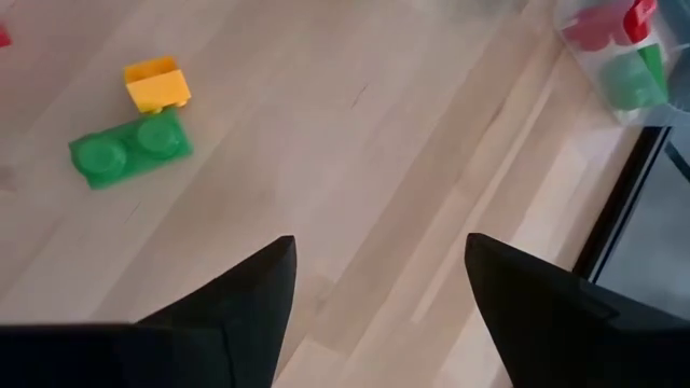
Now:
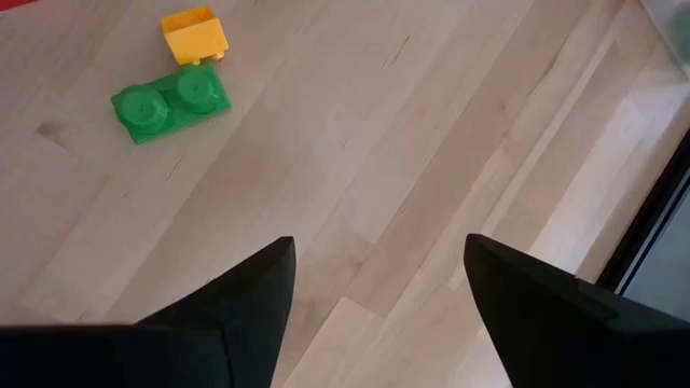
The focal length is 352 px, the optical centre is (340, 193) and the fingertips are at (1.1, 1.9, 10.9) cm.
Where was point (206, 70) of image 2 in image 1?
[168, 118]
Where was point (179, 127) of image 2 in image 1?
[139, 172]
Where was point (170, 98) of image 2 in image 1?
[131, 144]
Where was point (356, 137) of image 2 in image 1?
[317, 178]
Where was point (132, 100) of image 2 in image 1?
[89, 149]
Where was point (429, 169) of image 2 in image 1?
[390, 206]
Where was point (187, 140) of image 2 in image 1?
[147, 184]
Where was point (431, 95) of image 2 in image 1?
[389, 138]
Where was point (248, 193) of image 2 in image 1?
[209, 233]
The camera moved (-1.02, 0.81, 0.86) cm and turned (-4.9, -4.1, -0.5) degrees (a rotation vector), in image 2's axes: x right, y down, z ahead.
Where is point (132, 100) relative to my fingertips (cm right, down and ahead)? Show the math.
Same point in image 1: (89, 149)
Lens distortion: small
Corrected for the turn = (89, 149) rotated by (4.9, 4.1, 0.5) degrees = (123, 119)
Disparity in y = 119 - 100 = 19 px
Pixels from centre = 119 - 193 = -74 px
Depth = (focal length * move down - pixels from centre * move ahead) / disparity = (352 * 0.81 - (-74) * 0.86) / 19 = (285.12 - (-63.64)) / 19 = 348.76 / 19 = 18.4 cm
Right of the camera = (x - centre x) * depth / focal length = (132 - 340) * 18.4 / 352 = -10.9 cm
Down from the camera = (y - centre y) * depth / focal length = (100 - 193) * 18.4 / 352 = -4.9 cm
Offset = (right, down, depth) - fingertips = (-10.9, -4.9, 18.4) - (1.1, 1.9, 10.9) = (-12.0, -6.8, 7.5) cm
If I closed now, would that point be between the fingertips? no
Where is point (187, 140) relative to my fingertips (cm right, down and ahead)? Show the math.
Same point in image 1: (147, 184)
Lens distortion: small
Corrected for the turn = (147, 184) rotated by (4.9, 4.1, 0.5) degrees = (178, 153)
Disparity in y = 153 - 140 = 13 px
Pixels from centre = 153 - 193 = -40 px
Depth = (focal length * move down - pixels from centre * move ahead) / disparity = (352 * 0.81 - (-40) * 0.86) / 13 = (285.12 - (-34.4)) / 13 = 319.52 / 13 = 24.6 cm
Right of the camera = (x - centre x) * depth / focal length = (187 - 340) * 24.6 / 352 = -10.7 cm
Down from the camera = (y - centre y) * depth / focal length = (140 - 193) * 24.6 / 352 = -3.7 cm
Offset = (right, down, depth) - fingertips = (-10.7, -3.7, 24.6) - (1.1, 1.9, 10.9) = (-11.8, -5.6, 13.7) cm
If I closed now, would that point be between the fingertips? no
